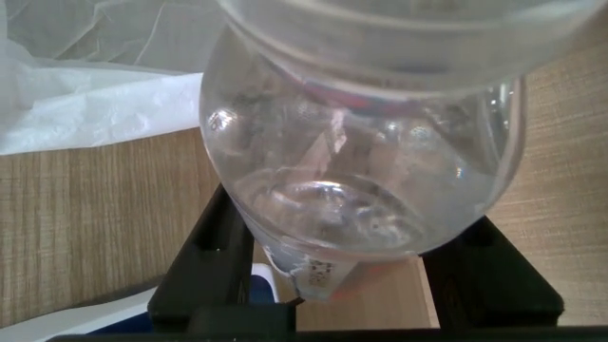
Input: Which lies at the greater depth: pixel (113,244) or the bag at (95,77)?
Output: pixel (113,244)
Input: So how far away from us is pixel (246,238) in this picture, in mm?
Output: 91
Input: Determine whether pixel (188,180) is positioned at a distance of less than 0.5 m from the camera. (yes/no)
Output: yes
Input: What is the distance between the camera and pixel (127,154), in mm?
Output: 196
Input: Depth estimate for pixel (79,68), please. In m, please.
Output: 0.155
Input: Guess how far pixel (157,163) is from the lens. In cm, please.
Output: 20.8
